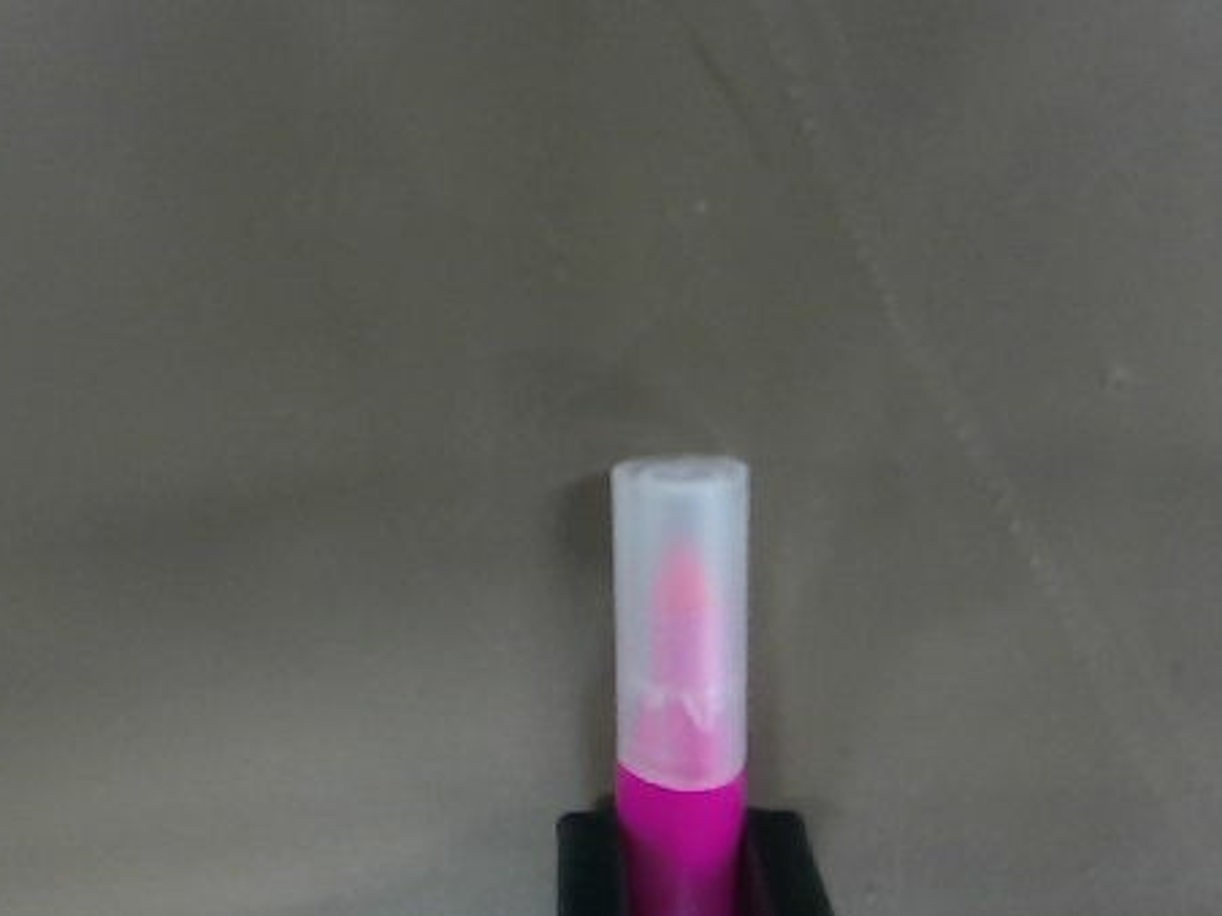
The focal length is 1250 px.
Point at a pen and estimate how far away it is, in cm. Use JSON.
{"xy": [678, 508], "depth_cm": 13.5}
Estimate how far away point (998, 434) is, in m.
0.142
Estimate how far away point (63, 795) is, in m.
0.166
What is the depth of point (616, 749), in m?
0.157
